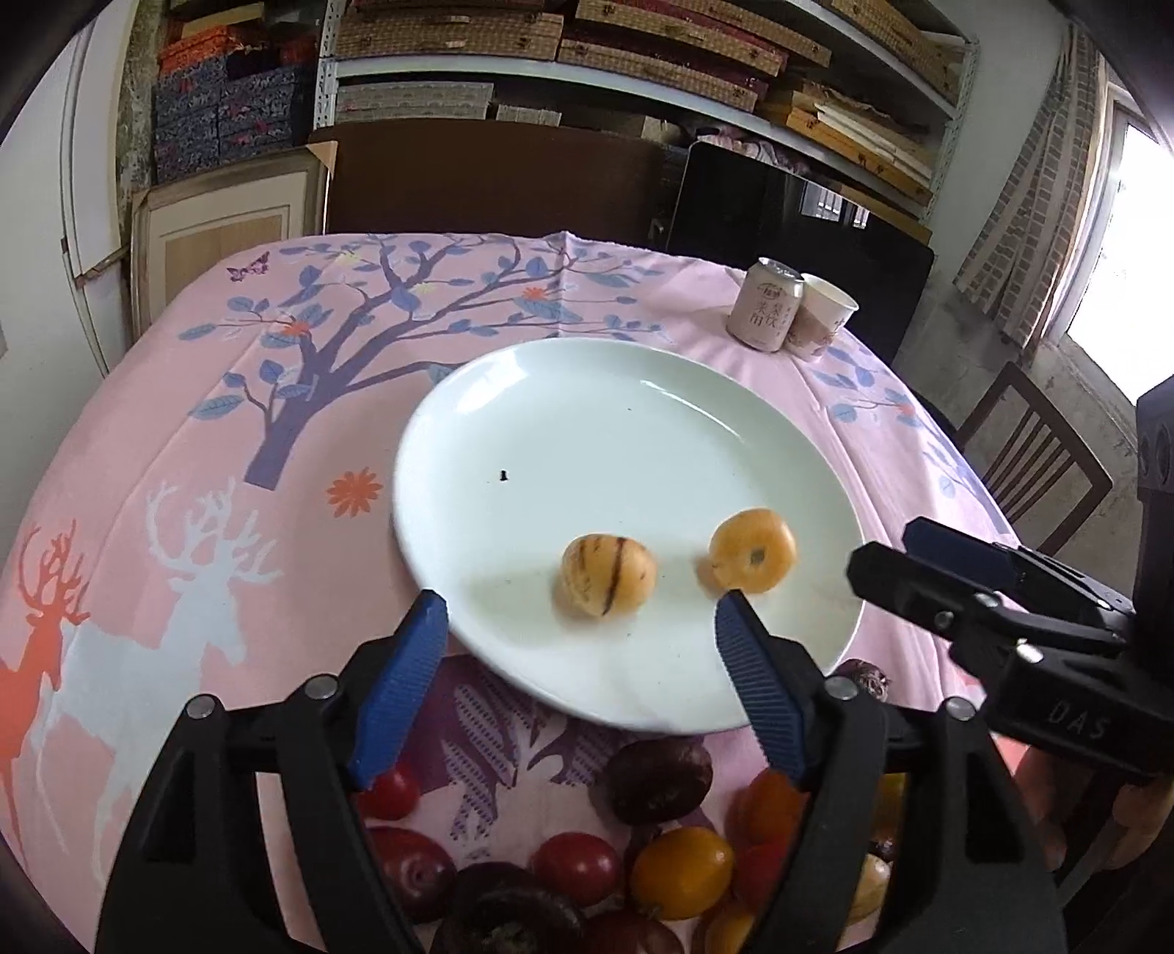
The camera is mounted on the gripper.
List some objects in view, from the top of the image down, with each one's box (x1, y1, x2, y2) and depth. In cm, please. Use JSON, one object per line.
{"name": "pink beverage can", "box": [726, 258, 805, 352], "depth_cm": 39.7}
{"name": "paper cup", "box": [784, 273, 858, 361], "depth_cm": 40.2}
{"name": "white plate", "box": [393, 338, 862, 734], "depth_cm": 25.8}
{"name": "yellow tomato", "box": [709, 508, 797, 594], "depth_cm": 20.9}
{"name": "yellow striped fruit", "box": [561, 534, 657, 617], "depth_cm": 17.7}
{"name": "dark brown fruit", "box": [835, 659, 891, 702], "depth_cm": 18.0}
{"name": "dark brown fruit", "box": [600, 738, 713, 826], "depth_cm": 13.0}
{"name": "red tomato", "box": [356, 762, 420, 821], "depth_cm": 12.0}

